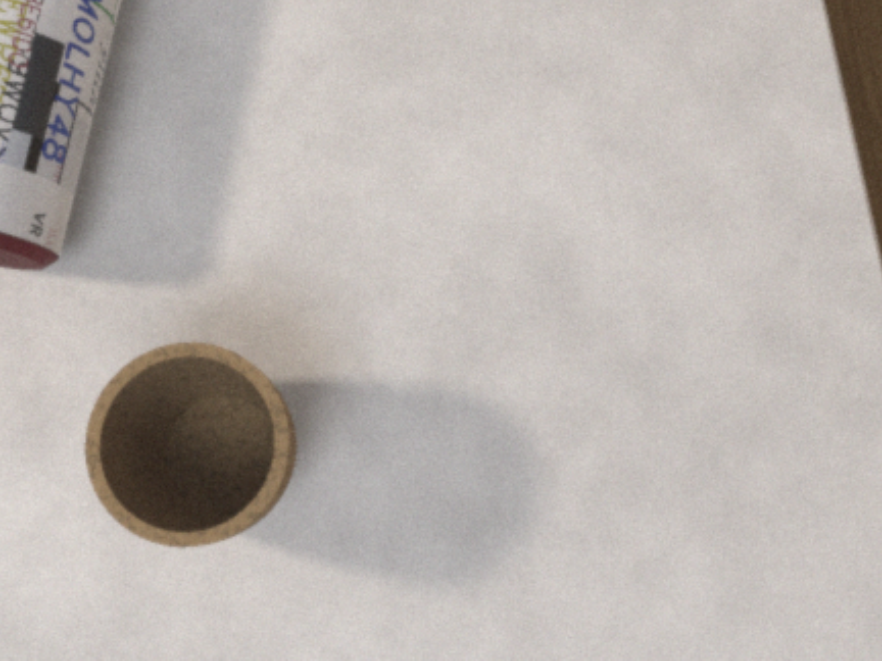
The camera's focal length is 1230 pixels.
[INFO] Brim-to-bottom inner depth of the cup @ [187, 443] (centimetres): 6.4
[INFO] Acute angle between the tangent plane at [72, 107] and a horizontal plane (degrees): 72
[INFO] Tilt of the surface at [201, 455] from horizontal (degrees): 0
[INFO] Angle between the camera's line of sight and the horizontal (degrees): 82
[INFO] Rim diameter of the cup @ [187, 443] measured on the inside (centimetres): 5.5
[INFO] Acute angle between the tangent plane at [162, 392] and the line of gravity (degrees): 7
